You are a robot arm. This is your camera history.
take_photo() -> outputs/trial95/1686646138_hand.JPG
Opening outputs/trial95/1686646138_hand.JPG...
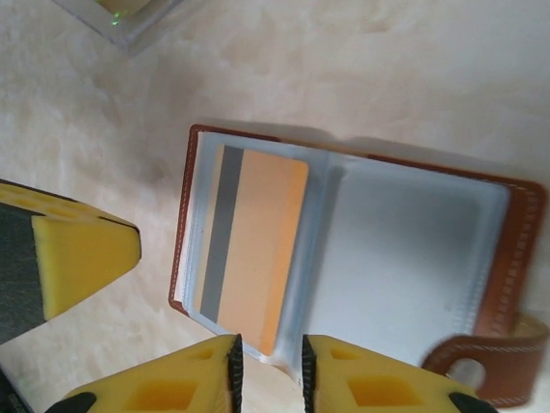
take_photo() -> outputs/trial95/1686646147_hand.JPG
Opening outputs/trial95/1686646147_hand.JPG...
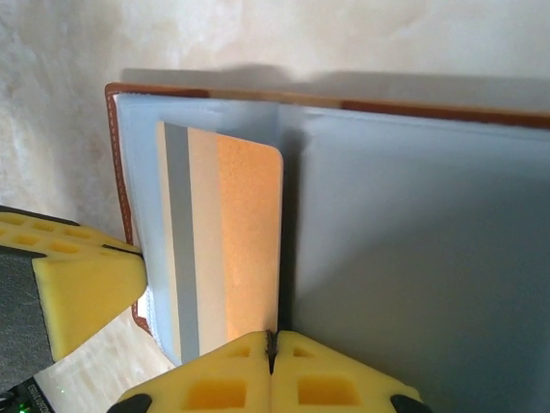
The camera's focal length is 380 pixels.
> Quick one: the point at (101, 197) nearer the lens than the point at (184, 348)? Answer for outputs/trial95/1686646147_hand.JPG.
Nope.
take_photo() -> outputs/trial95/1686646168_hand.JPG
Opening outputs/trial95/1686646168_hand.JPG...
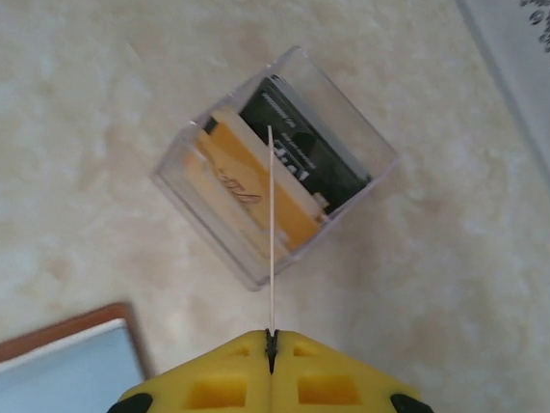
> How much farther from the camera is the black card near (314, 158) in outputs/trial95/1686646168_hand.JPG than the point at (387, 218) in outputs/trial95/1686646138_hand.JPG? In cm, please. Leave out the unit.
10.0
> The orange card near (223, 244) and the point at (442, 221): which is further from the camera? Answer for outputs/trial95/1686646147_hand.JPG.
orange card near (223, 244)
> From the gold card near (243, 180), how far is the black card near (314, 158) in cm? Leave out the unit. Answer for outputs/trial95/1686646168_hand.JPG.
4.6
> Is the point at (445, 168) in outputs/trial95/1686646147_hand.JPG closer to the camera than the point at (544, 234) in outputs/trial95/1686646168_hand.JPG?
Yep.
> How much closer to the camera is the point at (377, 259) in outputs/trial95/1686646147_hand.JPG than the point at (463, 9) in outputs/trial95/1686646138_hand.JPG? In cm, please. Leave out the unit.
5.5
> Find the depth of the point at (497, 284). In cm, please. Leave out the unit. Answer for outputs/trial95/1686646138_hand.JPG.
11.7
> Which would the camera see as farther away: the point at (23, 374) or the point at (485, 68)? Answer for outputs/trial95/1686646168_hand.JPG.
point at (485, 68)
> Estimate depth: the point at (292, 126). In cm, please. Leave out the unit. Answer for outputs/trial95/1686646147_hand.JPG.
8.1
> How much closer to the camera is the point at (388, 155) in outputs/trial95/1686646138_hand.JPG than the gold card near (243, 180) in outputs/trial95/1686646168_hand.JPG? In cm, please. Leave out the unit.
8.5
